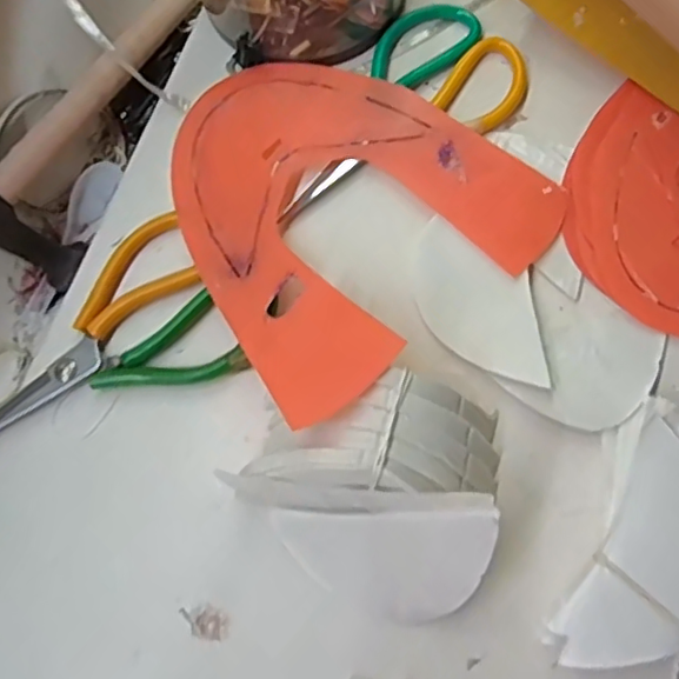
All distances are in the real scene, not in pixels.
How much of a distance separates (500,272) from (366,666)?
0.22 metres

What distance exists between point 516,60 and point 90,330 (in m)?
0.32

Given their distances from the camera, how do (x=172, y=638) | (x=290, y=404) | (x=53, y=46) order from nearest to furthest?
1. (x=290, y=404)
2. (x=172, y=638)
3. (x=53, y=46)

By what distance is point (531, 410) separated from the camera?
39.5 cm

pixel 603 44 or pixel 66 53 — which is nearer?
pixel 603 44

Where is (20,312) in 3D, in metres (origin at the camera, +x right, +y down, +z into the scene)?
(-0.204, -0.022, 0.484)

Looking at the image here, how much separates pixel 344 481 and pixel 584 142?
25.1 centimetres

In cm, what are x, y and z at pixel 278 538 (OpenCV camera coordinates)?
(-3.0, 10.1, 39.3)

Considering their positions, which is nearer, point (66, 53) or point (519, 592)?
point (519, 592)

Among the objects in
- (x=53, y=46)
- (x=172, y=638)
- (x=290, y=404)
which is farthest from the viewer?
(x=53, y=46)

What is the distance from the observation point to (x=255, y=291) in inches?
15.58

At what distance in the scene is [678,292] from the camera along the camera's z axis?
1.282 ft

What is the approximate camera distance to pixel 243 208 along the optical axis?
0.43 meters

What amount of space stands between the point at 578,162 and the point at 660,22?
0.10m

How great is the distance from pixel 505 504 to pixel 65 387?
254mm

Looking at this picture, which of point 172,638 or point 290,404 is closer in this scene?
point 290,404

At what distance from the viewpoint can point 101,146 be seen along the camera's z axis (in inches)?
19.41

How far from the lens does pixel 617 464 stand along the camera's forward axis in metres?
0.38

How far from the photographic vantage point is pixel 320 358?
35.9cm

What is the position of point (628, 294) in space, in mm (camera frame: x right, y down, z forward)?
(173, -27, 397)

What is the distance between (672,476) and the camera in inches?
13.86

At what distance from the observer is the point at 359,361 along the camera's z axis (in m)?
0.35

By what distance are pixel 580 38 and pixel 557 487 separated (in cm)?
28.0
